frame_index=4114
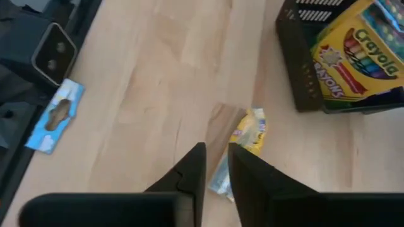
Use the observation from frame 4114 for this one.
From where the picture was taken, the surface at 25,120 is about 185 mm away.
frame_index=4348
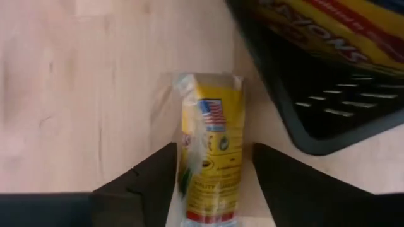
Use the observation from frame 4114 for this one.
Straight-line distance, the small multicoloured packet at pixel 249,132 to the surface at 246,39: 129 mm.
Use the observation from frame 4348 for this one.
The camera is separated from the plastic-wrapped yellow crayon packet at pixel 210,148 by 87 mm.
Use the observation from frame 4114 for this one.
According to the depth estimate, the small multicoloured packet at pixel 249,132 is 203 mm from the camera.
